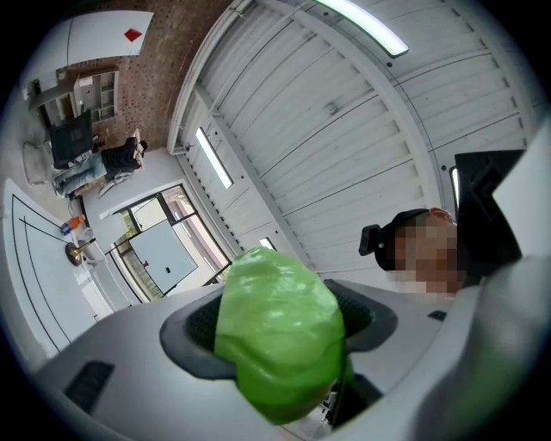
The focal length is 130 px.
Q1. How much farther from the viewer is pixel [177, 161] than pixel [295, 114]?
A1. Roughly 5.1 ft.

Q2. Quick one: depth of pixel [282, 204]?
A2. Roughly 6.5 ft.

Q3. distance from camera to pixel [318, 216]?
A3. Roughly 5.8 ft.

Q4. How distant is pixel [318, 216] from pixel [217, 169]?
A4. Roughly 5.6 ft.

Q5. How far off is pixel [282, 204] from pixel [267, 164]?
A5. Roughly 2.1 ft.

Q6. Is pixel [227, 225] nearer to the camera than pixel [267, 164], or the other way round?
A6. Pixel [267, 164].

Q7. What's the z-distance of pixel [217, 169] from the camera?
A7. Roughly 6.2 ft.

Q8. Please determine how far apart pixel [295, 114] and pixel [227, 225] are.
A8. Roughly 9.1 ft.

